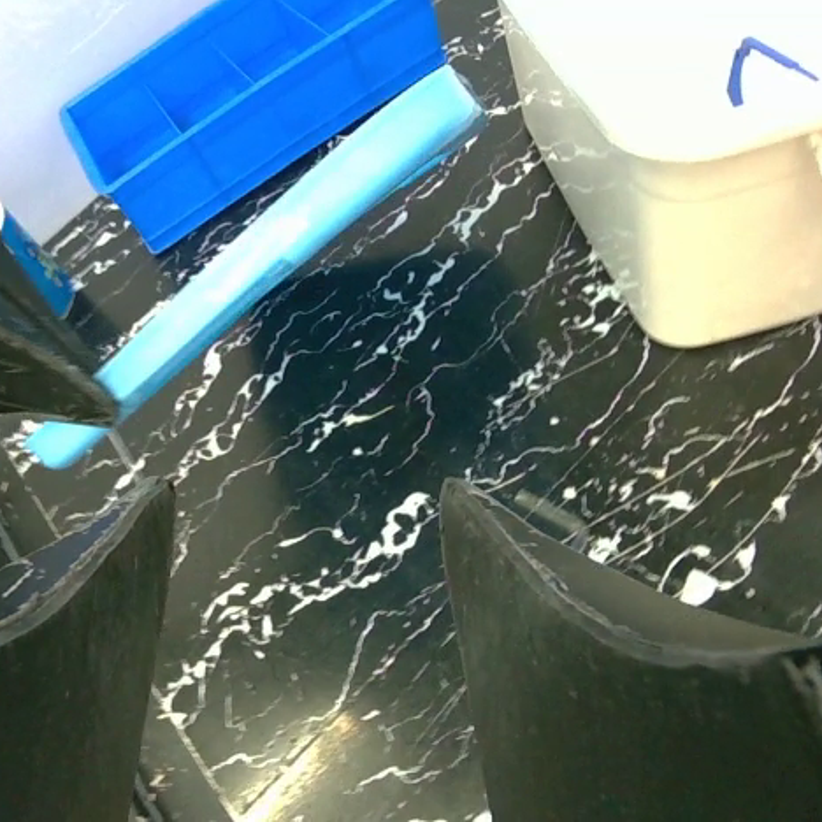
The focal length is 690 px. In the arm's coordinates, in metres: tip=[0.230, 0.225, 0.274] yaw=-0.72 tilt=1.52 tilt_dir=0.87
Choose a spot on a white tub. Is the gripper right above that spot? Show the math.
White tub: at (699, 197)
Going straight down, the gripper lands at: (500, 734)
Offset right in the picture ≈ 0.140 m
Offset up in the picture ≈ 0.181 m
Picture right, in the arm's axes = (cos(yaw), sin(yaw)) = (cos(-0.72), sin(-0.72)) = (0.752, -0.659)
Picture up, in the arm's axes = (-sin(yaw), cos(yaw)) = (0.659, 0.752)
Move = offset right * picture right + offset up * picture up = 0.140 * (0.752, -0.659) + 0.181 * (0.659, 0.752) = (0.225, 0.044) m
New position = tip + move = (0.230, 0.225) + (0.225, 0.044) = (0.455, 0.269) m
Length of the move = sqrt(0.225^2 + 0.044^2) = 0.229 m
Lined up (within 0.02 m)? 0.229 >= 0.02, so no
